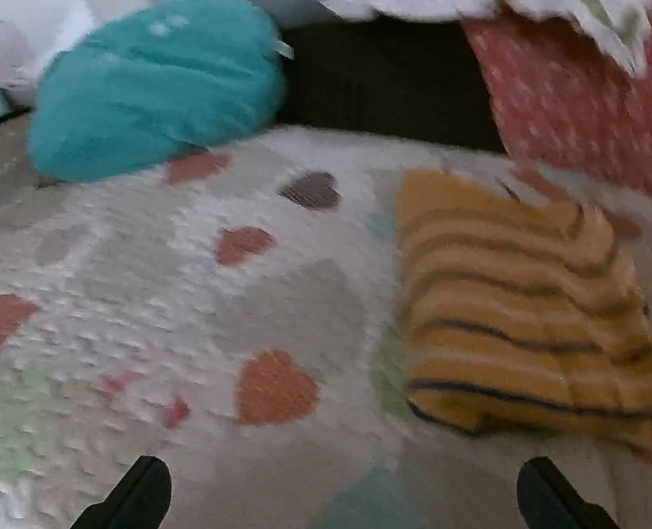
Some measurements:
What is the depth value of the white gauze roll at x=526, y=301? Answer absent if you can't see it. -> absent
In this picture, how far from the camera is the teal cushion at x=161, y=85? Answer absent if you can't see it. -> The picture puts the teal cushion at x=161, y=85 at a depth of 455 mm.
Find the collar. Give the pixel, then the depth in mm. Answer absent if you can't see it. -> absent
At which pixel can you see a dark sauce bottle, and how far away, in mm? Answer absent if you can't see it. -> absent
